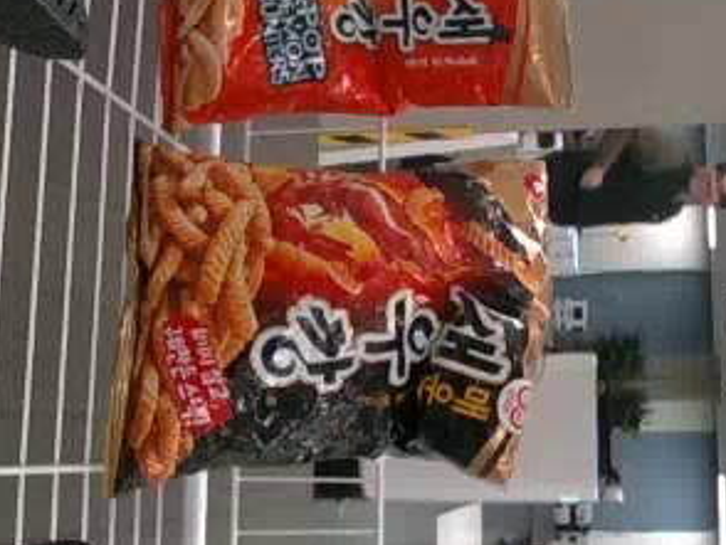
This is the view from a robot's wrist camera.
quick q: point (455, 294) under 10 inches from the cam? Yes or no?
No

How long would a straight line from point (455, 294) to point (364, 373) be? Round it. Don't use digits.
Two inches

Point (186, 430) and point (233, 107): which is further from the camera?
Point (233, 107)

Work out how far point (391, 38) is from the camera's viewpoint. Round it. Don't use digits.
Nineteen inches

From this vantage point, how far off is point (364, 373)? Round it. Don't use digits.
Seventeen inches

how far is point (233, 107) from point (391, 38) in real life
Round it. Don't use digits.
Three inches

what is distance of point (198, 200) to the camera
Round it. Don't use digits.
Eighteen inches

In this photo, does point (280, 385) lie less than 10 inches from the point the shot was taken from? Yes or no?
No

